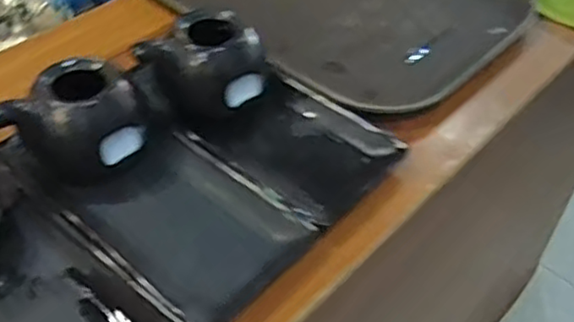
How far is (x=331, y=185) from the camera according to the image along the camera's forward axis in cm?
42.9

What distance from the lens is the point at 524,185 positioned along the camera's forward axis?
196.0cm

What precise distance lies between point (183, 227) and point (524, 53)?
0.34 metres

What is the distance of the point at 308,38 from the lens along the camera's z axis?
1.861 ft

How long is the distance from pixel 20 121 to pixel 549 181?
1.82 m

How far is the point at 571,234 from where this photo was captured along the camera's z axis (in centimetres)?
182.9

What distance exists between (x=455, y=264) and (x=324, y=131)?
164.7cm

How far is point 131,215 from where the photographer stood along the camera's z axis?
1.339 feet

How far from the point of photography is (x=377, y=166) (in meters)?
0.44

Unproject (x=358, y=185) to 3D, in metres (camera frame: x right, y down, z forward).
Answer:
(0.048, 0.016, 0.430)

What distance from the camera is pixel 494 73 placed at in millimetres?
546

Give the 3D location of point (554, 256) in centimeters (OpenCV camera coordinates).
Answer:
(74.7, 26.6, 180.0)

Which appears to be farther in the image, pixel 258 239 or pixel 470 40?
pixel 470 40

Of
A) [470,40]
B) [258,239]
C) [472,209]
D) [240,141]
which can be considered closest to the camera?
[258,239]

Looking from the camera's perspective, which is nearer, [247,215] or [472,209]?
[247,215]

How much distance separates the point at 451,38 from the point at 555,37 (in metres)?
0.10

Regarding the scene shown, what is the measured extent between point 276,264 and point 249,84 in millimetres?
136

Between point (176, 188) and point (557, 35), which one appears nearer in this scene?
point (176, 188)

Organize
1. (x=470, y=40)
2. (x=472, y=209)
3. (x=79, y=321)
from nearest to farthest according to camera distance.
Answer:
1. (x=79, y=321)
2. (x=470, y=40)
3. (x=472, y=209)

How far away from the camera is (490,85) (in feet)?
1.75

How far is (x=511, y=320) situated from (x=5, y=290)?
1596 millimetres

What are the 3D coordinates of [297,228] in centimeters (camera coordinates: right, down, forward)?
(0.6, 4.2, 40.0)

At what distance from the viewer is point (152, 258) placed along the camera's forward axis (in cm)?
38.7
